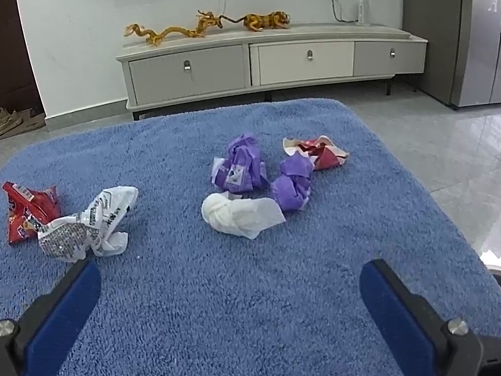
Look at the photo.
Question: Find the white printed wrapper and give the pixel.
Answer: <89, 232>

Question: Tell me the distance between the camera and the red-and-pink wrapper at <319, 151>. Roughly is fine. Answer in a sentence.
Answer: The range from the camera to the red-and-pink wrapper at <319, 151> is 33 cm.

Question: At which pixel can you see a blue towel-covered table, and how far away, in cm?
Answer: <215, 335>, 19 cm

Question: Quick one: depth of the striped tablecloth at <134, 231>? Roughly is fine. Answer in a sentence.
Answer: No striped tablecloth in view, so I can't say.

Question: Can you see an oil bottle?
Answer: No.

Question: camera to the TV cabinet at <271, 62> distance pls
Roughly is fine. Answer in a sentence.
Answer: The TV cabinet at <271, 62> appears at a camera distance of 149 cm.

